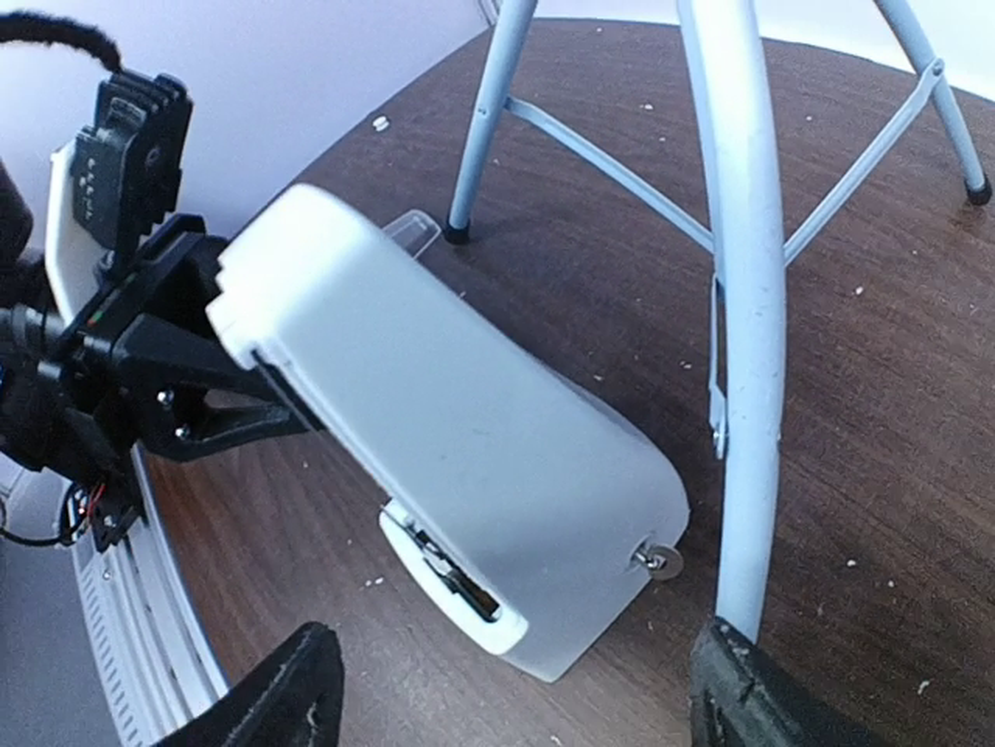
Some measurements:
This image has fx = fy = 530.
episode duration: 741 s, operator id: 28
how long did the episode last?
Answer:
the episode lasted 741 seconds.
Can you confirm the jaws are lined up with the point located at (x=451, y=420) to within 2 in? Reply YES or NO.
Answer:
YES
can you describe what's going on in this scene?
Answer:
a black robot arm on the left is reaching toward a pale grey and white plastic device above a brown wood-look surface. light blue metal legs with crossbars stand to the right and behind it, and two dark gripper fingers poke in from the bottom edge.
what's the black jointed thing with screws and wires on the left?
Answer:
a robot arm
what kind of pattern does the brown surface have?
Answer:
dark wood grain
